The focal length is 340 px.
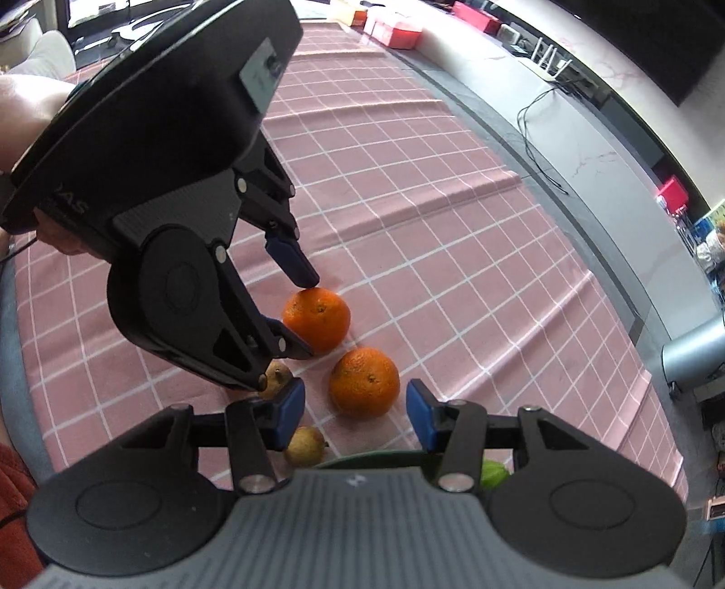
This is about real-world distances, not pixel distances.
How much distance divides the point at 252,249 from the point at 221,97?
0.217 m

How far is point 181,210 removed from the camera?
10.4 centimetres

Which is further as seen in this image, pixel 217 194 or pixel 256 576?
pixel 217 194

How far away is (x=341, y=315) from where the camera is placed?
0.724 ft

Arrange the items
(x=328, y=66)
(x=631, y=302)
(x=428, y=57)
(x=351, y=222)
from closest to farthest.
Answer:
(x=351, y=222) → (x=328, y=66) → (x=631, y=302) → (x=428, y=57)

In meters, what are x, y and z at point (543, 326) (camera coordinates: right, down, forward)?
(0.186, 0.021, 0.304)

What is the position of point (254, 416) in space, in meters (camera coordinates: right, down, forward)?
(-0.030, 0.031, 0.090)

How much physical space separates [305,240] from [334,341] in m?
0.098

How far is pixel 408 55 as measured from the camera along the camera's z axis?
57.01 inches

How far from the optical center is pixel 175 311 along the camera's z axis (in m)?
0.100

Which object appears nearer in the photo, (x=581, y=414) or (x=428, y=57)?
(x=581, y=414)

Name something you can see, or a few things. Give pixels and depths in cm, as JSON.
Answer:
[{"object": "small pears", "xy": [306, 446], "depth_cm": 18.9}]

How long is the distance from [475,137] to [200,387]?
1.530ft

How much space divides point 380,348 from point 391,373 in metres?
0.043

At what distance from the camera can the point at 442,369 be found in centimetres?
25.9

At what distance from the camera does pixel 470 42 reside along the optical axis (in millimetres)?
1246

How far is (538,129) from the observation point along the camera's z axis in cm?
124.5

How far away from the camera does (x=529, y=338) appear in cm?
29.3
